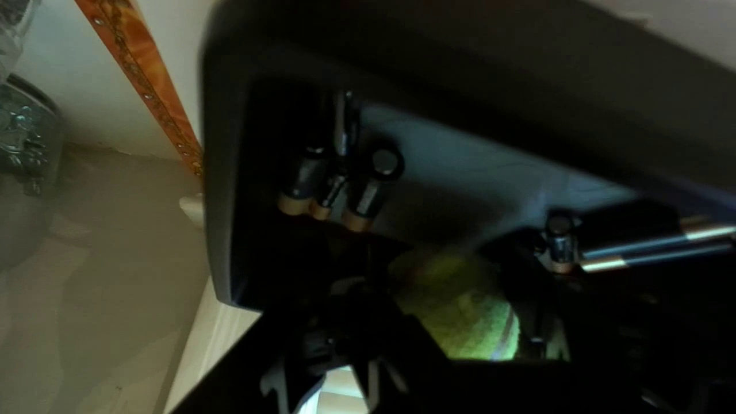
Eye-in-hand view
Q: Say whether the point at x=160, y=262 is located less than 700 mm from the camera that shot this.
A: yes
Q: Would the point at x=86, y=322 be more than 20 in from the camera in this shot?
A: no
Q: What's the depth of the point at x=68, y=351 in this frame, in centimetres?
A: 34.8 cm
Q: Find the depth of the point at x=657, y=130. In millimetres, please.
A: 80 mm
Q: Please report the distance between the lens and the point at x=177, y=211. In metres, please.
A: 0.403 m
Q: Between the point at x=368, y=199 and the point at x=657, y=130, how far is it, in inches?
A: 3.2 in
